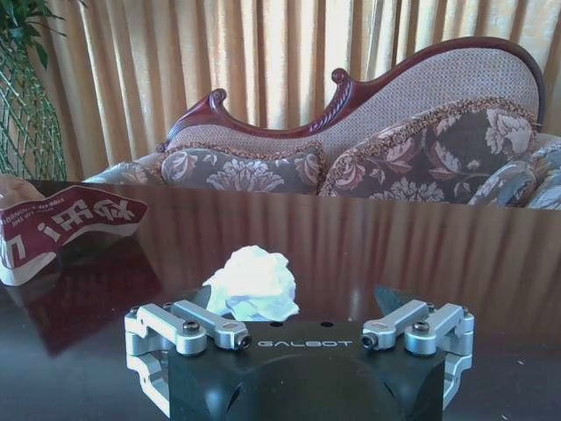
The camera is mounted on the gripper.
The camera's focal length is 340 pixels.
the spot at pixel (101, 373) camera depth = 7.3 in
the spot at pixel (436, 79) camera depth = 53.2 in
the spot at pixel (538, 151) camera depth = 45.1 in
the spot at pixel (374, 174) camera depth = 50.0 in
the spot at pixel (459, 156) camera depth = 47.1 in
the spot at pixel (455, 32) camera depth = 70.7 in
